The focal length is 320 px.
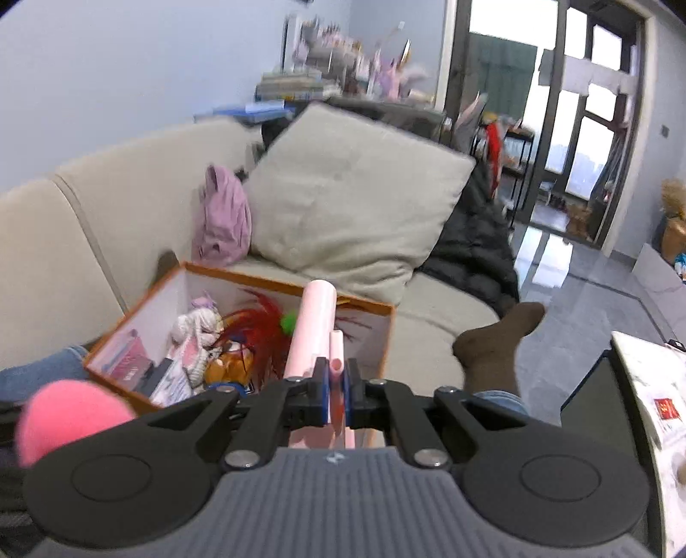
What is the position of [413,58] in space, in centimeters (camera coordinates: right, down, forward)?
(53.0, -158.4, 177.0)

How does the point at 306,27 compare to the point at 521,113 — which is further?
the point at 521,113

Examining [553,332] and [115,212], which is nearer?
[115,212]

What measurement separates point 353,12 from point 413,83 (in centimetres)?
70.8

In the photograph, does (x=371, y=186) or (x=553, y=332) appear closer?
(x=371, y=186)

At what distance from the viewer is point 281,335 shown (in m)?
0.364

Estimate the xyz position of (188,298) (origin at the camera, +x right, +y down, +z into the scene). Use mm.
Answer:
(-213, 15, 429)

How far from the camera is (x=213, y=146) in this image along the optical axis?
2.247 ft

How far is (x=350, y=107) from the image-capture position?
1048 millimetres

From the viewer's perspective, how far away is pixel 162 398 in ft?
0.811

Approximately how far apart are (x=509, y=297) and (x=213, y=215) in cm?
63.3

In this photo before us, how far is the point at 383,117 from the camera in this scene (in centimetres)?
105.3

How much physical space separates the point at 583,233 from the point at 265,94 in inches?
110.14

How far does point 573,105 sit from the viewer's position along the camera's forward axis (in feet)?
7.788

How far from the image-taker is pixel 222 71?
2.881 ft

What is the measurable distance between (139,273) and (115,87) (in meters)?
0.513

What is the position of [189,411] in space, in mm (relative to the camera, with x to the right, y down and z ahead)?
(-39, 33, 75)

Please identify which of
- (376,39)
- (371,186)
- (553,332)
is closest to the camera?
(371,186)

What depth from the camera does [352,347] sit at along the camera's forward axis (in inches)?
16.27

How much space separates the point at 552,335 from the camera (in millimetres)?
1176

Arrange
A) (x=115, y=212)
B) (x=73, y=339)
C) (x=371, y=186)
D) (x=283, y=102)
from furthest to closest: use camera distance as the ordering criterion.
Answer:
(x=283, y=102), (x=371, y=186), (x=115, y=212), (x=73, y=339)

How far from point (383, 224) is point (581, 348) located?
1.200 meters

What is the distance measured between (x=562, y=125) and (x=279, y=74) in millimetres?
3232
